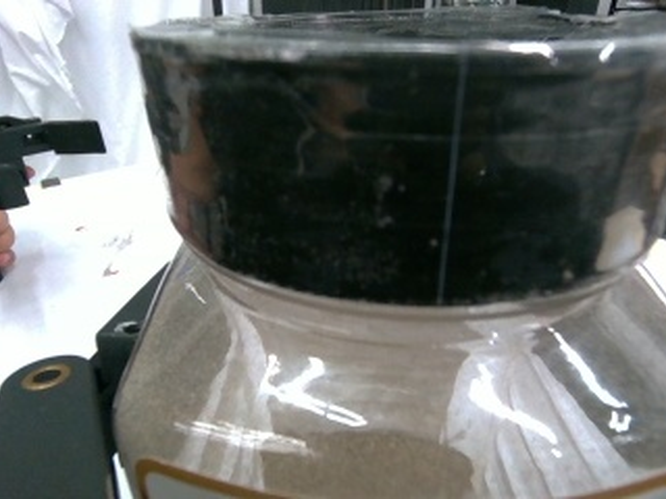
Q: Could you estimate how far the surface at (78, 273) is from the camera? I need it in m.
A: 0.353 m.
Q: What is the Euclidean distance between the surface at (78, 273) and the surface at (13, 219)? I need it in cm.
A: 14.7 cm.
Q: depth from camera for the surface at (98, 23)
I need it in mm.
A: 1517 mm.
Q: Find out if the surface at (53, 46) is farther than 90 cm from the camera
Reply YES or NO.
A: YES.
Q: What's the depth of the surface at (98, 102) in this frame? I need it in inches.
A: 62.6 in.
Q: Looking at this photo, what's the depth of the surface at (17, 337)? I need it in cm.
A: 28.6 cm.
